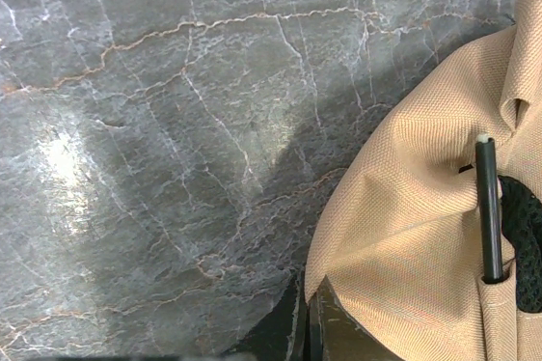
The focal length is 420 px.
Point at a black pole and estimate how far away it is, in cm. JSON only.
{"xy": [485, 146], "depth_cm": 13.5}
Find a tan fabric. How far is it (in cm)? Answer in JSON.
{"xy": [510, 89], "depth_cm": 12.9}
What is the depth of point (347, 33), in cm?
12.6
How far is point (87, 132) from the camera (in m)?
0.112
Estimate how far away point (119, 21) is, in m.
0.105
